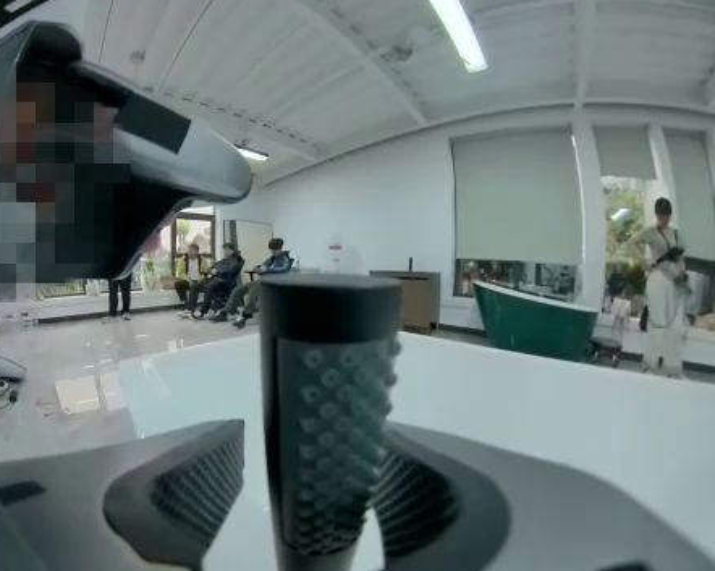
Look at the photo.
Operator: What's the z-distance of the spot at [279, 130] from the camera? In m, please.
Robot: 3.123 m
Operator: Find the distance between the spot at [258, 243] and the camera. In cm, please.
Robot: 442.4 cm
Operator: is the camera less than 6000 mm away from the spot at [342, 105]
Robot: yes
